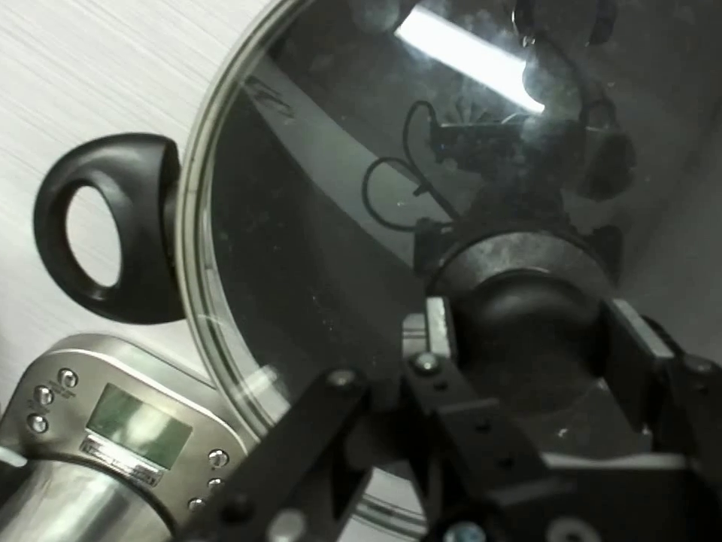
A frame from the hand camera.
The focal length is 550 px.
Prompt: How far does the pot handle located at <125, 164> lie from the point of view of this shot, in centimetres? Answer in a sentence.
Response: The pot handle located at <125, 164> is at a depth of 21.6 cm.

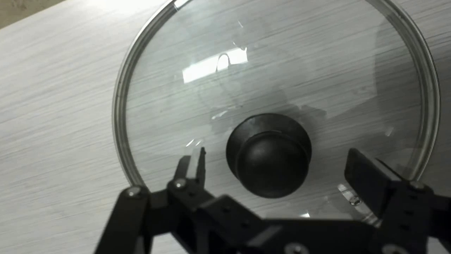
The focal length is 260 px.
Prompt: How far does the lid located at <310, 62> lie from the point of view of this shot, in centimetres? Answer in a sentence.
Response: The lid located at <310, 62> is at a depth of 19.0 cm.

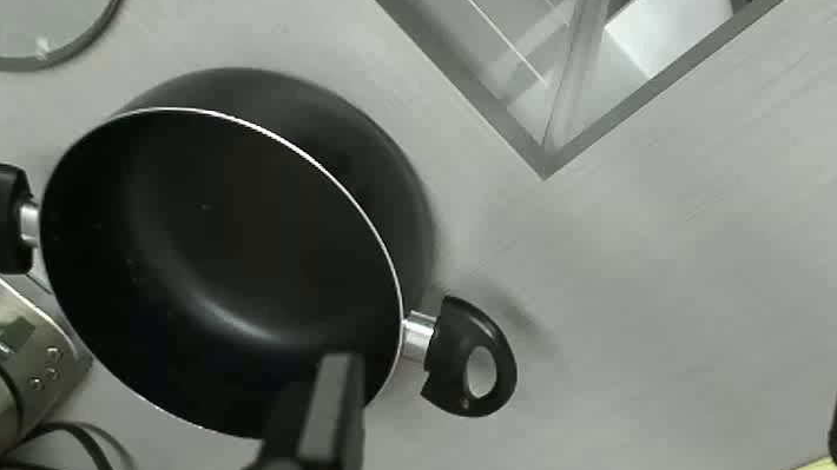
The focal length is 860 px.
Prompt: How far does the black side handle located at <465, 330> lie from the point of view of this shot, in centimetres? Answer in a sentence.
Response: The black side handle located at <465, 330> is at a depth of 50.1 cm.

